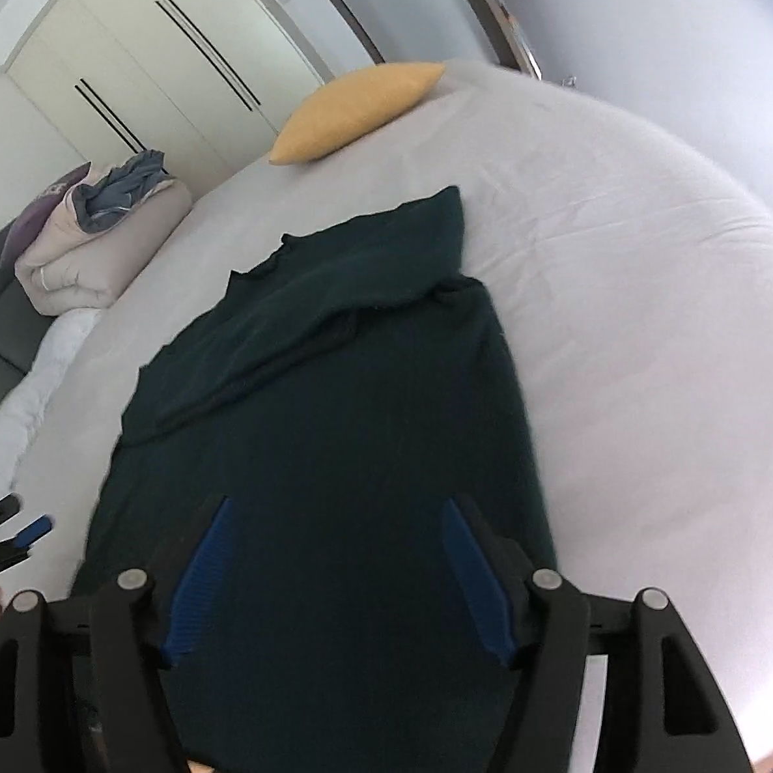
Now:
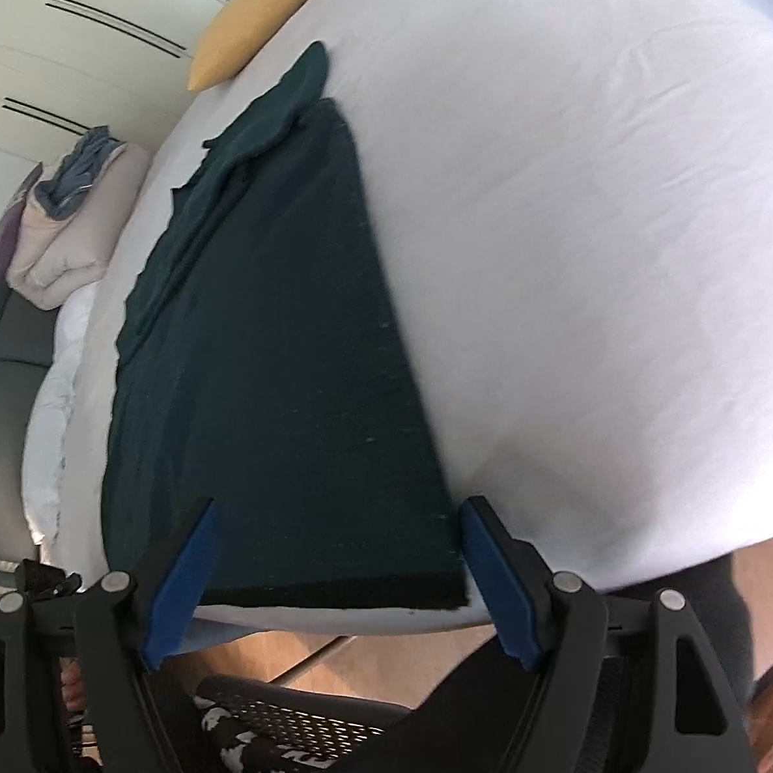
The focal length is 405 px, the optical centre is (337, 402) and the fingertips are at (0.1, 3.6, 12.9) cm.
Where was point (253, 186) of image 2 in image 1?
[361, 342]
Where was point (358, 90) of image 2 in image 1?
[517, 289]
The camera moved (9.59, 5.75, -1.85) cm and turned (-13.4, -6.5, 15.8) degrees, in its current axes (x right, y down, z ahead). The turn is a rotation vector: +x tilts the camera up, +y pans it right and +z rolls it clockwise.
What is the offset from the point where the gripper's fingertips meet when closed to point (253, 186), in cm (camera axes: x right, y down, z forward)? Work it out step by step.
Same point in image 1: (361, 342)
Lens distortion: too large to triangulate
Estimated depth ≈ 28.2 cm
Right of the camera ≈ -6.6 cm
Down from the camera ≈ -17.1 cm
Offset = (right, down, depth) − fingertips = (-6.6, -17.1, 28.2) − (0.1, 3.6, 12.9) = (-6.7, -20.7, 15.3) cm
Would closing now pinch that exact spot? no
